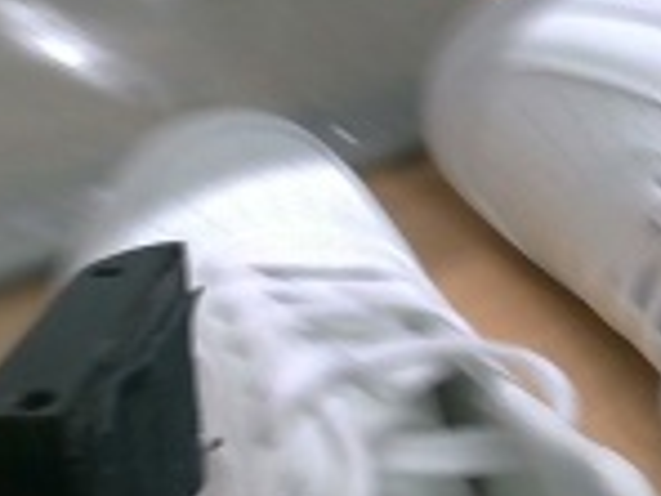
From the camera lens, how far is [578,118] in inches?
12.05

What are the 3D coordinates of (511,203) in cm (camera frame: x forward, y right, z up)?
(33.0, 6.2, 1.5)

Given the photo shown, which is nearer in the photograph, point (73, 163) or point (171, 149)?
point (171, 149)

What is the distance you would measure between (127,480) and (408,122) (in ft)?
1.088

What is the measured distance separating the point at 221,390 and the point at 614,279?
17.1 cm

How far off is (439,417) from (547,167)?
0.475ft

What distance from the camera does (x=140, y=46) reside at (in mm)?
395

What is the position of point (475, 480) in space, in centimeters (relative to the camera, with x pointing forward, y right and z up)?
(19.6, 3.0, -4.8)

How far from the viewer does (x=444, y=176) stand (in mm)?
387

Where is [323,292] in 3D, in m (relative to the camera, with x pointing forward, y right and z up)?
(0.203, -0.001, -0.010)

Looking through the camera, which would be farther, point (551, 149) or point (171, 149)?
point (551, 149)

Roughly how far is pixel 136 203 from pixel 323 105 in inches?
6.45

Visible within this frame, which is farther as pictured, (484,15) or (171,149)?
(484,15)

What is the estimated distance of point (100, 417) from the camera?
3.08 inches

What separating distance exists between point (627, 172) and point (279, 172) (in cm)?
11.0

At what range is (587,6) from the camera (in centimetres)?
31.5

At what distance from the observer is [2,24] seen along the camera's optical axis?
0.381 m

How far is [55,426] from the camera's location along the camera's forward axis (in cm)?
7.4

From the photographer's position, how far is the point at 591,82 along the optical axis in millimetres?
304

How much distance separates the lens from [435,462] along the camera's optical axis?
181 millimetres

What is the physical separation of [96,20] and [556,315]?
0.705ft
